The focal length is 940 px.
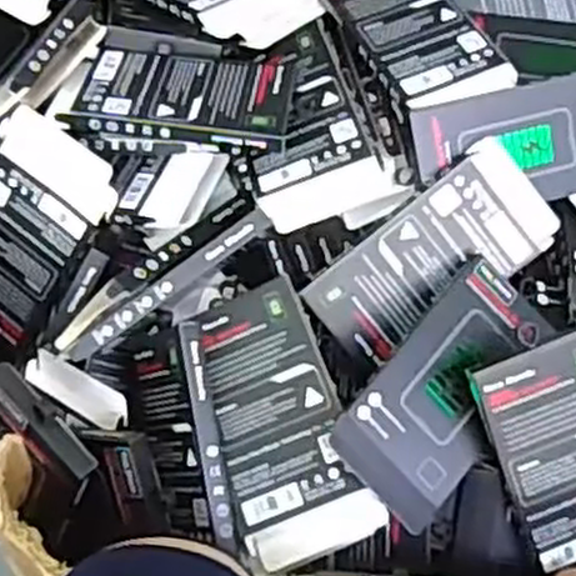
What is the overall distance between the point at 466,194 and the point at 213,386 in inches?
7.62

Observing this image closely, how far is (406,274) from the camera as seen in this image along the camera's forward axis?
587 millimetres

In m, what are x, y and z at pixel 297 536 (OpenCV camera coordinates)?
(0.005, 0.139, 0.541)

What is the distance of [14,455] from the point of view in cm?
46.0

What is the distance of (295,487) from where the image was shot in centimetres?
53.8

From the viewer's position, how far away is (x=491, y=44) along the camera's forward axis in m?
0.616

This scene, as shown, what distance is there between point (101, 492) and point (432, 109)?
307 mm

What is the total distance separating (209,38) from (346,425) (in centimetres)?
27.3

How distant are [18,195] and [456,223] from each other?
274 millimetres

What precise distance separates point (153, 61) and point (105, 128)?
2.49 inches

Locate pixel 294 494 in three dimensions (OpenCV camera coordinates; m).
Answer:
(0.003, 0.115, 0.537)

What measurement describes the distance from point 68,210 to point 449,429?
0.264 meters

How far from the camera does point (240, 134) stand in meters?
0.571

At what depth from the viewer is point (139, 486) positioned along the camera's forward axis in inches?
20.93

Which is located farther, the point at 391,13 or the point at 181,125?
the point at 391,13

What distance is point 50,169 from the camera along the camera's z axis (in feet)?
1.904

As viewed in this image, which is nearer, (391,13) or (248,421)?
(248,421)

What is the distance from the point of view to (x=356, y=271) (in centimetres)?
58.3

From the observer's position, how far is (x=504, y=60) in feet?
2.003

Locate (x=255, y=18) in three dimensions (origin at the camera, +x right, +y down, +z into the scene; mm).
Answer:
(-22, -185, 634)

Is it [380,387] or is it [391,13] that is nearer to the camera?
[380,387]
